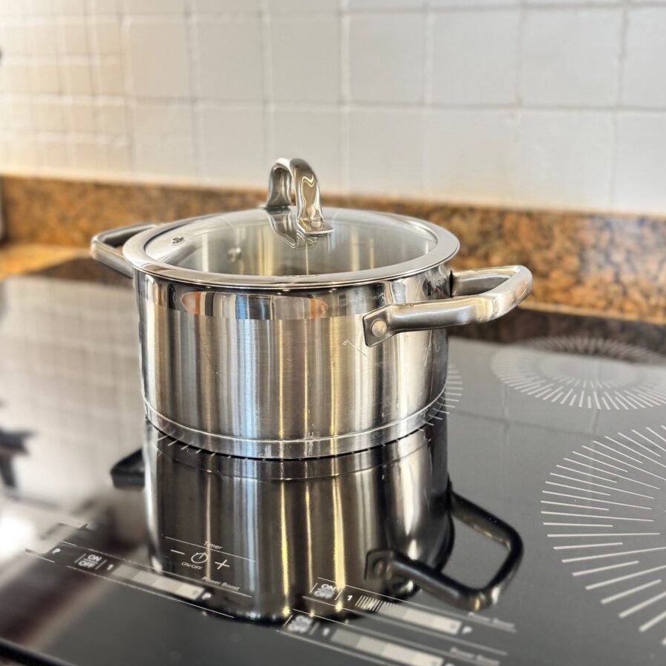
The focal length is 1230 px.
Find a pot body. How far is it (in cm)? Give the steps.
Position in the image: (286, 365)
Edges: (141, 362), (445, 369)
Size in the image = √((445 - 141)² + (369 - 362)²) = 304 px
True size ≈ 19.1 cm
Depth = focal length × true size / size in the image = 1230 × 19.1 / 304 = 77.3 cm
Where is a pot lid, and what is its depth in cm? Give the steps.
Position in the image: (290, 243)
Edges: (123, 248), (454, 238)
Size in the image = √((454 - 123)² + (248 - 238)²) = 331 px
True size ≈ 23.3 cm
Depth = focal length × true size / size in the image = 1230 × 23.3 / 331 = 86.6 cm
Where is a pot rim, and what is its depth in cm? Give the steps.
Position in the image: (291, 281)
Edges: (130, 264), (458, 250)
Size in the image = √((458 - 130)² + (264 - 250)²) = 328 px
True size ≈ 20.4 cm
Depth = focal length × true size / size in the image = 1230 × 20.4 / 328 = 76.5 cm
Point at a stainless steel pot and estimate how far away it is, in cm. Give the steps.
Position in the image: (297, 321)
Edges: (142, 324), (525, 296)
Size in the image = √((525 - 142)² + (324 - 296)²) = 384 px
True size ≈ 24.3 cm
Depth = focal length × true size / size in the image = 1230 × 24.3 / 384 = 77.8 cm
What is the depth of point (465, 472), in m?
0.794
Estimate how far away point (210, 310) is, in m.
0.756
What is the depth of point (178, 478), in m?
0.783
